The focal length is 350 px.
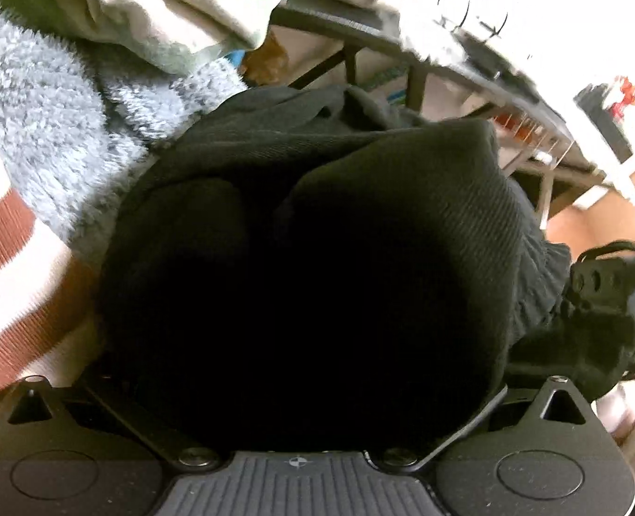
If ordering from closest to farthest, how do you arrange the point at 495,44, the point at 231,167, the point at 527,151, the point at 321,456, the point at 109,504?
1. the point at 109,504
2. the point at 321,456
3. the point at 231,167
4. the point at 495,44
5. the point at 527,151

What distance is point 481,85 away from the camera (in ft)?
1.456

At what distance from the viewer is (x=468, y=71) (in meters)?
0.432

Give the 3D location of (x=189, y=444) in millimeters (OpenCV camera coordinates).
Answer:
(-26, 39, 61)

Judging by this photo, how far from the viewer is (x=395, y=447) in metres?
0.063

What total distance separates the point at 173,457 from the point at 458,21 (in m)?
0.742

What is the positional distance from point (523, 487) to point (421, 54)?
432 millimetres

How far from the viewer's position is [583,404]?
65mm

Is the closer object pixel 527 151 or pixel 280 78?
pixel 527 151

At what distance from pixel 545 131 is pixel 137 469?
855 mm

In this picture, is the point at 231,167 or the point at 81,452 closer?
the point at 81,452

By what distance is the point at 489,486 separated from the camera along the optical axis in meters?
0.046

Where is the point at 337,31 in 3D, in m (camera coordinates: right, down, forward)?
(0.024, -0.234, 0.305)

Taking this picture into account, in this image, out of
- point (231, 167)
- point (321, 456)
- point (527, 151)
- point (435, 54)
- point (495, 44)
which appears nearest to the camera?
point (321, 456)

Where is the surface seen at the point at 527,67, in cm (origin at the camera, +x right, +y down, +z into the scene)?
(47.9, -43.1, 59.1)

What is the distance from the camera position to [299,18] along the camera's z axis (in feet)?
0.916

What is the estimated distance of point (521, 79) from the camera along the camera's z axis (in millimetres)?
527

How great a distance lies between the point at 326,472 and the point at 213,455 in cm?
2.3

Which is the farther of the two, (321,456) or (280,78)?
(280,78)

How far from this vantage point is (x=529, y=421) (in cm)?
6.3

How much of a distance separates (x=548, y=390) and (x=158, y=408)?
0.336 ft

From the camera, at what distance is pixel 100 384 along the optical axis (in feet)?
0.253
